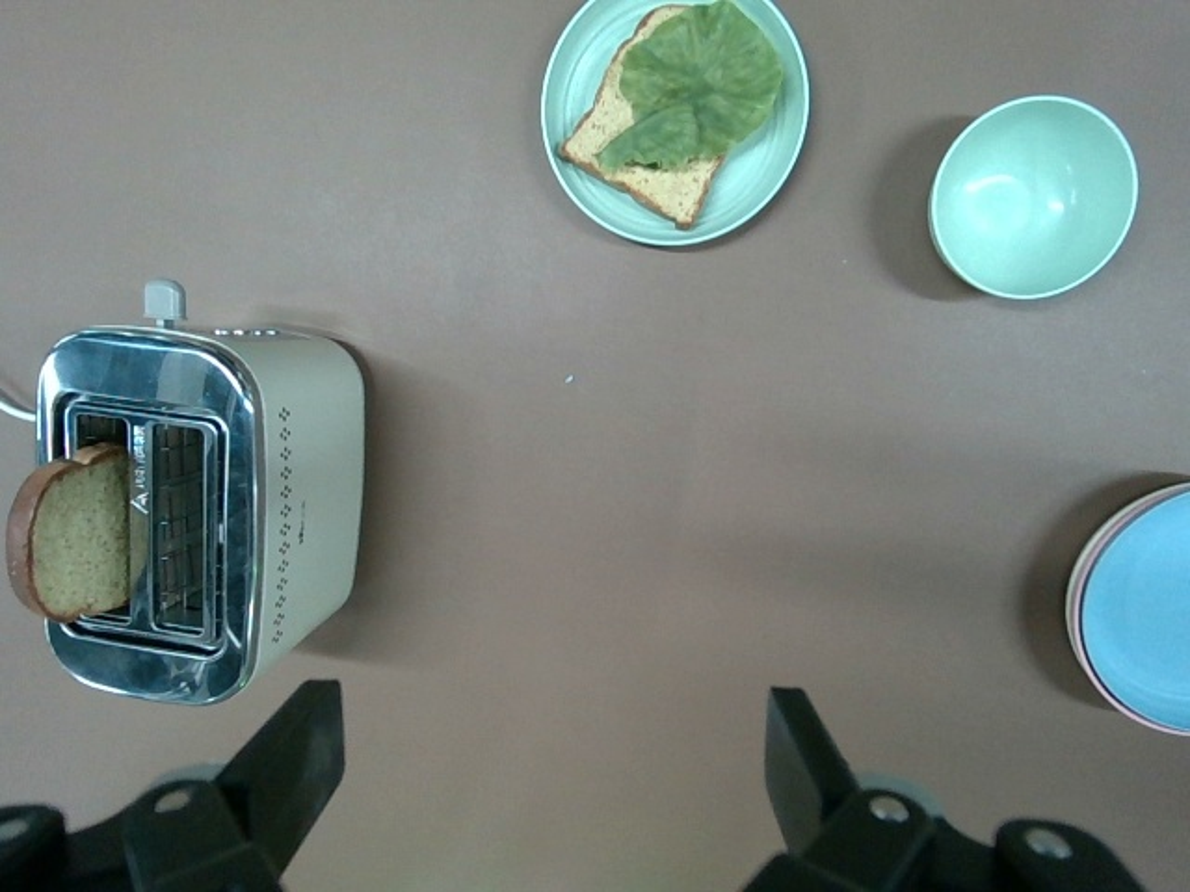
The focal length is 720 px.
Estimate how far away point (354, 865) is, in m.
0.687
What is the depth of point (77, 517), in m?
0.436
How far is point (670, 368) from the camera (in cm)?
58.5
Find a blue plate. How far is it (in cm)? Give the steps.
Location: (1144, 610)
Opposite edges: (1127, 506), (1127, 716)
Span in the image = 716 − 506 = 210 px
True span ≈ 16.4 cm
Distance from the camera = focal length × true span / span in the image = 720 × 16.4 / 210 = 56.2 cm
